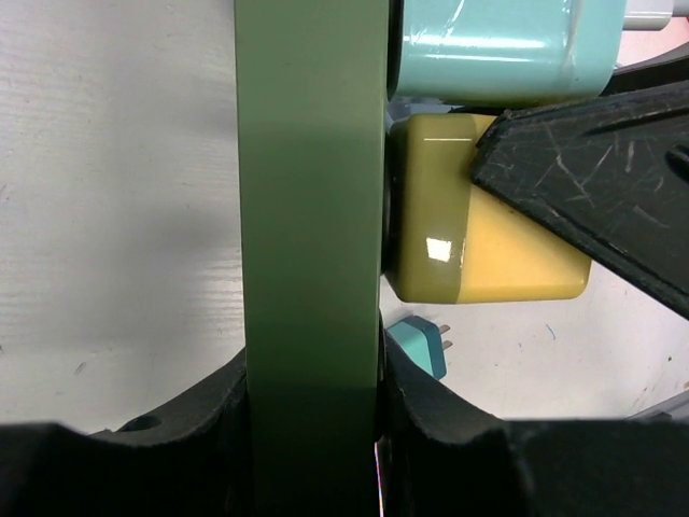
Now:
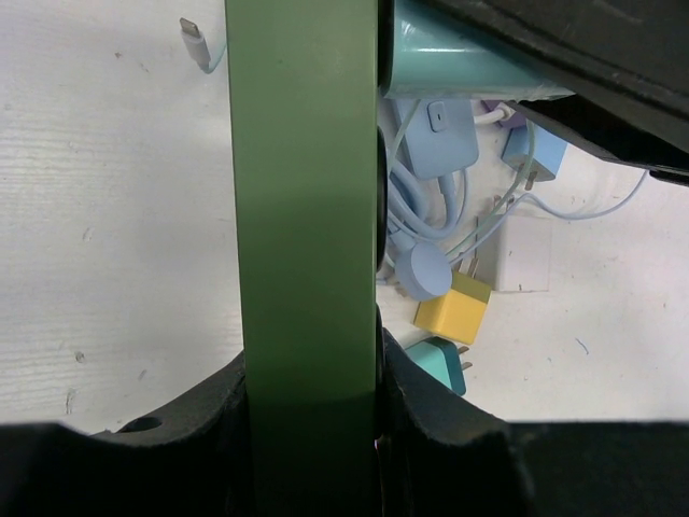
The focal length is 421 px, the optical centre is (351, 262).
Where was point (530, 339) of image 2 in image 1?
[504, 326]
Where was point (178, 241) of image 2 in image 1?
[133, 210]
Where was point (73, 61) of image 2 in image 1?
out of view
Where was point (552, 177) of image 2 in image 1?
hidden
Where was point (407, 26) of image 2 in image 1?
moved
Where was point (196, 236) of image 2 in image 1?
[156, 205]
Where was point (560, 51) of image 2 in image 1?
moved
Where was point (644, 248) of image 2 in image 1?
hidden
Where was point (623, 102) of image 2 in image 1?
moved
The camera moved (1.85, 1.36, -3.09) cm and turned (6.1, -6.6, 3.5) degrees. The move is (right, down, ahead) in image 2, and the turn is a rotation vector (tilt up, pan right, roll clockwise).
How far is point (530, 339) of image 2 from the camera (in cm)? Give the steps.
In image 1: (504, 326)
Lens distortion: small
With the camera's turn undone = (504, 326) rotated by (-6.1, 6.6, -3.5) degrees = (571, 366)
Disparity in x = 571 - 530 = 41 px
Pixels from centre = 571 - 351 = 220 px
Depth = (focal length * move right - pixels from centre * move ahead) / disparity = (421 * 1.85 - 220 * (-3.09)) / 41 = (778.85 - (-679.8)) / 41 = 1458.65 / 41 = 35.6 cm
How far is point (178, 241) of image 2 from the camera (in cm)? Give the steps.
In image 1: (133, 210)
Lens distortion: small
With the camera's turn undone = (133, 210) rotated by (-6.1, 6.6, -3.5) degrees = (191, 268)
Disparity in y = 268 - 241 = 27 px
Pixels from centre = 268 - 262 = 6 px
Depth = (focal length * move down - pixels from centre * move ahead) / disparity = (421 * 1.36 - 6 * (-3.09)) / 27 = (572.56 - (-18.54)) / 27 = 591.1 / 27 = 21.9 cm
